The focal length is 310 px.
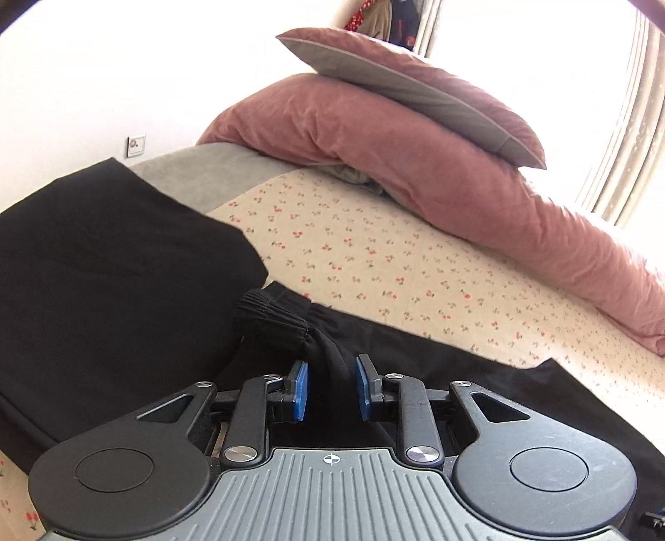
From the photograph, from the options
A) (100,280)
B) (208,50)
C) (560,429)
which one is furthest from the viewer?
(208,50)

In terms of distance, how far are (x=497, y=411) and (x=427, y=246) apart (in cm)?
45.2

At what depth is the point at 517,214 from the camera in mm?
497

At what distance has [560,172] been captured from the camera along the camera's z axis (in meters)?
1.809

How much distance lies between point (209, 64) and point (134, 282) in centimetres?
132.8

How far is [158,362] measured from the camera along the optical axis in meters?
0.195

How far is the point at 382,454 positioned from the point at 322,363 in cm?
9.2

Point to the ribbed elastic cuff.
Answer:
(272, 318)

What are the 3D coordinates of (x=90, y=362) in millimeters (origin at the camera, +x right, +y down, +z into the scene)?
(-170, 53, 163)

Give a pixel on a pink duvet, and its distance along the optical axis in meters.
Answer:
(395,137), 0.522 meters

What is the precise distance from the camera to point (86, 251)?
0.679 feet

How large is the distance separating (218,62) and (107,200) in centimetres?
127.6

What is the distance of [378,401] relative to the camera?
0.095m

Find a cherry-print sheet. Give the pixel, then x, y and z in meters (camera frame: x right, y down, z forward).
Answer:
[374, 250], at (0.060, -0.053, 0.446)

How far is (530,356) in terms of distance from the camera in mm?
362

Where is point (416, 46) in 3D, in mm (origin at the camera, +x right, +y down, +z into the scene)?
(618, -1792, 1743)

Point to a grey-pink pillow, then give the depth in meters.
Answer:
[399,83], 0.552 meters

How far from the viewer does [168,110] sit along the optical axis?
99.1 centimetres

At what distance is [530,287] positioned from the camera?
0.519 meters

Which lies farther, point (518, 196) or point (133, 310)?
point (518, 196)

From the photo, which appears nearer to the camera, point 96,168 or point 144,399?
point 144,399
